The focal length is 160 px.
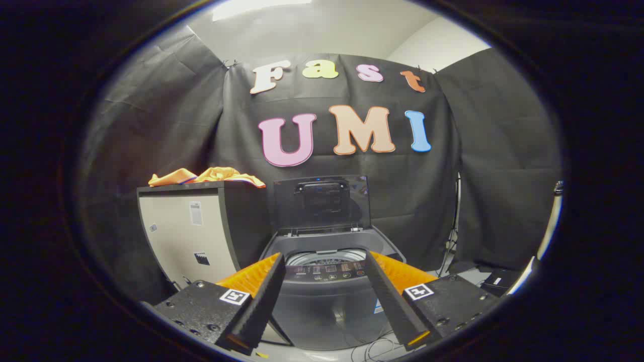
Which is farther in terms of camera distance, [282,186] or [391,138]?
[391,138]

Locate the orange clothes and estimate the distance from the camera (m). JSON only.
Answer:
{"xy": [206, 177], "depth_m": 0.341}

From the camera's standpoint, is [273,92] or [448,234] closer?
[273,92]

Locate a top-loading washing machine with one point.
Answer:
(329, 306)

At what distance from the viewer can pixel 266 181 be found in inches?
30.49

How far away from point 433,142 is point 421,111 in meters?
0.240

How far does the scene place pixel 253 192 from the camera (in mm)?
472

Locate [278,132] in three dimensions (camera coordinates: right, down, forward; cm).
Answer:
(-23.3, -31.6, 76.0)

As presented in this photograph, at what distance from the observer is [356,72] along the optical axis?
0.783 meters

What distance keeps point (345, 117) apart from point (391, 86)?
17.91 inches

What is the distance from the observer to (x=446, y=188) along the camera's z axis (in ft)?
2.750

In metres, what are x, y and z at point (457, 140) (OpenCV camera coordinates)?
(0.922, -0.378, 0.832)

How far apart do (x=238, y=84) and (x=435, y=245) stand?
1.790 metres

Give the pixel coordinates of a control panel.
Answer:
(329,271)

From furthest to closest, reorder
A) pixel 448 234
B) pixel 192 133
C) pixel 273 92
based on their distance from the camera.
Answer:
pixel 448 234, pixel 273 92, pixel 192 133

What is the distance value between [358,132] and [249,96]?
695mm

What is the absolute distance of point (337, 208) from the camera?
60.1cm

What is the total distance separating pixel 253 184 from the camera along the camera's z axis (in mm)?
453

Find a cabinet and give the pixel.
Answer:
(186,236)

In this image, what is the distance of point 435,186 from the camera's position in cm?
82.3

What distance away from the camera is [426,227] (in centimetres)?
83.4
